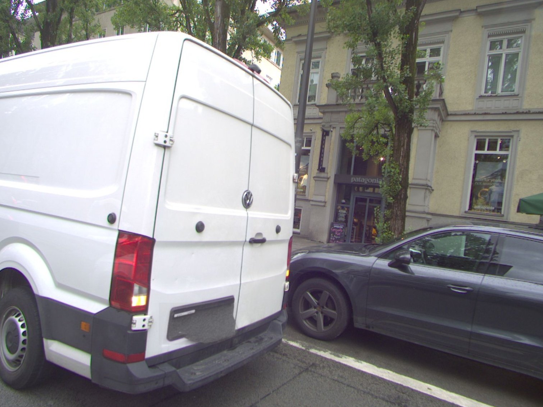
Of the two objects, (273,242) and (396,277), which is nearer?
(273,242)

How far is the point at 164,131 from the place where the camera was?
2.12 metres

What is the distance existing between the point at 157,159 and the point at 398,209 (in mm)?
7652

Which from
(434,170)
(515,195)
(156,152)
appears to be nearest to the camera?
(156,152)

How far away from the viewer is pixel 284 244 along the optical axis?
3312 millimetres

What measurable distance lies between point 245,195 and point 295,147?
92 cm

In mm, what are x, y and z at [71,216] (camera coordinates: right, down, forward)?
(-1281, 80, 2279)

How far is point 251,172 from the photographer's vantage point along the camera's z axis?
2.77 m

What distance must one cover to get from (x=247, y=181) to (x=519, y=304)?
111 inches

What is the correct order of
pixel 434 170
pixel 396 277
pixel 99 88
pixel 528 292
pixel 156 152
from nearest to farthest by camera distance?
pixel 156 152 < pixel 99 88 < pixel 528 292 < pixel 396 277 < pixel 434 170

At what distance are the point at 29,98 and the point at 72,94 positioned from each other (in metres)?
0.65

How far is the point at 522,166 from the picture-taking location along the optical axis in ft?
42.2

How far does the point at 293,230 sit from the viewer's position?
11.0 ft

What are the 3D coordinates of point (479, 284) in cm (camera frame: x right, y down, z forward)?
(209, 79, 355)

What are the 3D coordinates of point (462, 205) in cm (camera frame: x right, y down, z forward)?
(741, 7, 1377)

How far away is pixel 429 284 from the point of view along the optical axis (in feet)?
12.3

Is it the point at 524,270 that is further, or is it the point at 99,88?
the point at 524,270

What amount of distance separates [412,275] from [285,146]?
194 cm

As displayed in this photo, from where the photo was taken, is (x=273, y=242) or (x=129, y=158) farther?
(x=273, y=242)

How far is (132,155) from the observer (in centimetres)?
214

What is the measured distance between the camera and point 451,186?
46.0ft

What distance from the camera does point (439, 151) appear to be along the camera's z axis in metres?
14.3

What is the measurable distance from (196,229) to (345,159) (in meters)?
14.9
